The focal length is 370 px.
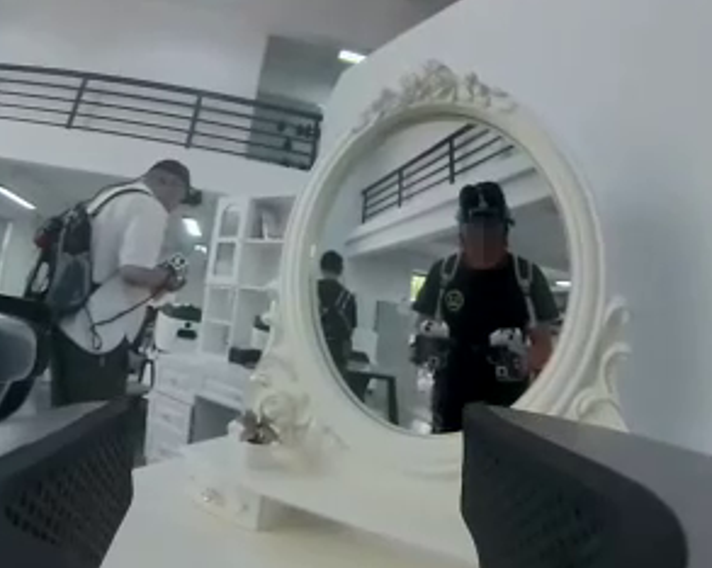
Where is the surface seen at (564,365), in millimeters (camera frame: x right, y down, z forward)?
(302, 123, 512)

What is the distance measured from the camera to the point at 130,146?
3.457 metres

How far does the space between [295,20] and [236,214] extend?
3.272 m

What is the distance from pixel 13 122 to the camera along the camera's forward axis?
9.581 feet

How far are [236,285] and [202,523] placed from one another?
1.909m

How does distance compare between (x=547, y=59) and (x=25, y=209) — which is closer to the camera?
(x=547, y=59)

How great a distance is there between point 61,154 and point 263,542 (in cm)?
448.3

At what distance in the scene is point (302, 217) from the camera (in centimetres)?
70.3

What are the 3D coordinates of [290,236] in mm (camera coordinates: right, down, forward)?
(-128, -92, 708)

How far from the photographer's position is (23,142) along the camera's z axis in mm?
2995

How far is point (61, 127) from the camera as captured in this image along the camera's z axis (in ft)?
10.354

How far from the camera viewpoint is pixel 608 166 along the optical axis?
741 mm

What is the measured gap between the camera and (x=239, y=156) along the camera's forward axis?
12.614 ft

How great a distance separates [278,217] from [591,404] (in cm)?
218.8

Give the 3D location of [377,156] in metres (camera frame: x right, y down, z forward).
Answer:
(0.046, -0.246, 0.689)

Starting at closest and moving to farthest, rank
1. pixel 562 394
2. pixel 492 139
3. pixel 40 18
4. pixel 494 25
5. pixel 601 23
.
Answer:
pixel 562 394 → pixel 492 139 → pixel 601 23 → pixel 494 25 → pixel 40 18

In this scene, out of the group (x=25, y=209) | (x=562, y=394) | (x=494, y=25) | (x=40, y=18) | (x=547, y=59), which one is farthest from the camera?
(x=25, y=209)

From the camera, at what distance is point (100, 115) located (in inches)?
129.78

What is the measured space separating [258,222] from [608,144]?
210.8 centimetres

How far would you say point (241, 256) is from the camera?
2.417 metres

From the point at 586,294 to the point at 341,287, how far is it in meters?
0.417

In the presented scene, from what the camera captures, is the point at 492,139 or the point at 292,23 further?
the point at 292,23
